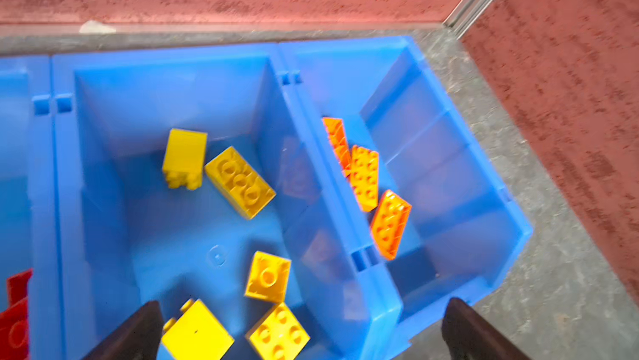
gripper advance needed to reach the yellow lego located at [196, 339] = 6.3 cm
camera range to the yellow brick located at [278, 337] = 20.7 cm
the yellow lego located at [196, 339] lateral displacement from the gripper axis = 7.2 cm to the left
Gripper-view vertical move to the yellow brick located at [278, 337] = down
